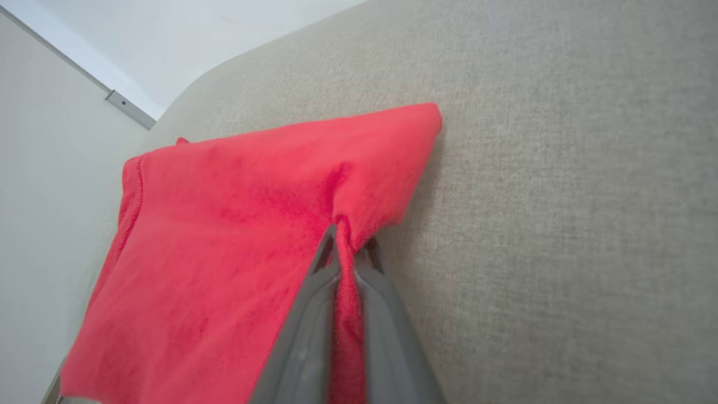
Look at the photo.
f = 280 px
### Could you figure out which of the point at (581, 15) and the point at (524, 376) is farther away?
The point at (581, 15)

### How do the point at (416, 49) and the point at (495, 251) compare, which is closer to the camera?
The point at (495, 251)

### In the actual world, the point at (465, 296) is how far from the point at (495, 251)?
0.017 m

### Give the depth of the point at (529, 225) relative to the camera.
0.087 m

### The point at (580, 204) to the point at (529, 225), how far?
0.015 m

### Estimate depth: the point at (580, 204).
0.083 m

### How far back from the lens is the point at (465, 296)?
0.086 m

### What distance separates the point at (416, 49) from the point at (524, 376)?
0.156 m

